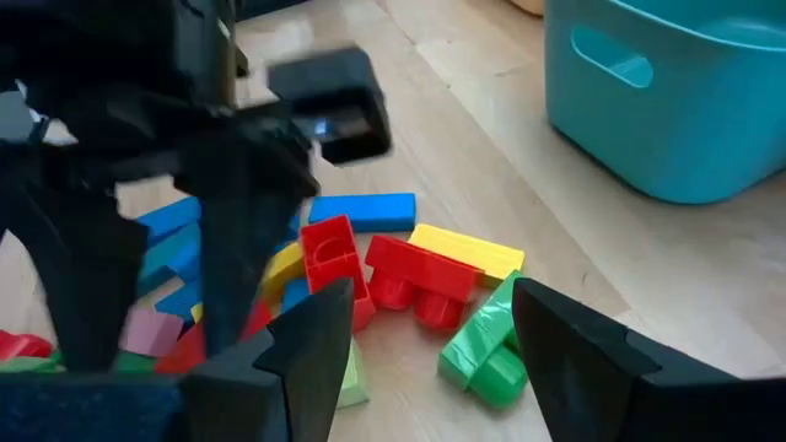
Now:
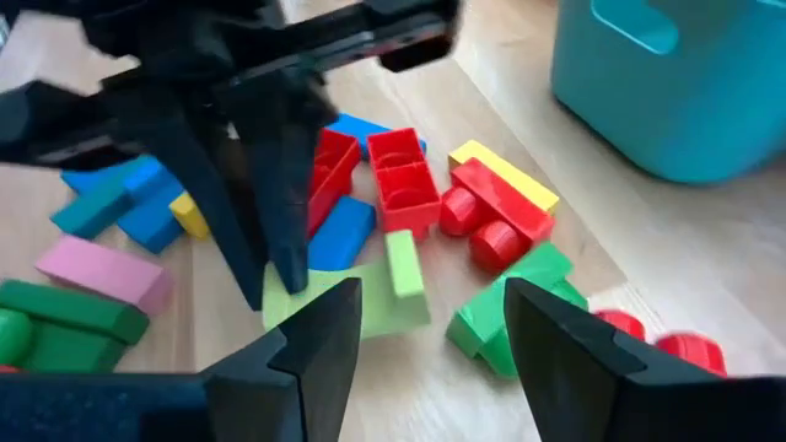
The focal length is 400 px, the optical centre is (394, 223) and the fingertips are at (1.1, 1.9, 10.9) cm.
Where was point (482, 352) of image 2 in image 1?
[472, 385]
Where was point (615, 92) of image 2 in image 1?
[606, 122]
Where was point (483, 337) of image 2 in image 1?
[467, 373]
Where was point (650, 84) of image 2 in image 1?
[636, 115]
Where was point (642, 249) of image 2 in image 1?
[645, 276]
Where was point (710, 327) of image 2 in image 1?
[715, 351]
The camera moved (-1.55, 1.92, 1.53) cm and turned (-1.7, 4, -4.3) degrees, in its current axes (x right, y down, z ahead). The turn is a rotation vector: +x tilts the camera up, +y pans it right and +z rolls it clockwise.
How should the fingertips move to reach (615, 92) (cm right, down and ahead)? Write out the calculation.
In image 1: (606, 122)
Lens distortion: small
With the camera's turn undone = (606, 122) rotated by (1.7, -4, 4.3) degrees = (580, 128)
Shift in y = 128 − 92 = 36 px
Pixels from centre = 128 − 223 = -95 px
Depth = (focal length × move down − pixels from centre × move ahead) ÷ shift = (400 × 1.92 − (-95) × 1.53) ÷ 36 = (768 − (-145.35)) ÷ 36 = 913.35 ÷ 36 = 25.4 cm
Right of the camera ≈ 14.2 cm
Down from the camera ≈ -8.4 cm
From the fingertips = (right, down, depth) − fingertips = (14.2, -8.4, 25.4) − (1.1, 1.9, 10.9) = (13.1, -10.3, 14.5) cm
Is that point where the fingertips would close? no
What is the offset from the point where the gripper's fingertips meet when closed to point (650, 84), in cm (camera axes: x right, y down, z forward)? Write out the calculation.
In image 1: (636, 115)
Lens distortion: small
With the camera's turn undone = (636, 115) rotated by (1.7, -4, 4.3) degrees = (608, 124)
Shift in x = 608 − 650 = -42 px
Pixels from centre = 608 − 394 = 214 px
Depth = (focal length × move right − pixels from centre × move ahead) ÷ shift = (400 × (-1.55) − 214 × 1.53) ÷ (-42) = (-620 − 327.42) ÷ (-42) = -947.42 ÷ (-42) = 22.6 cm
Right of the camera ≈ 14.7 cm
Down from the camera ≈ -7.9 cm
From the fingertips = (right, down, depth) − fingertips = (14.7, -7.9, 22.6) − (1.1, 1.9, 10.9) = (13.6, -9.8, 11.7) cm
Is that point where the fingertips would close? no
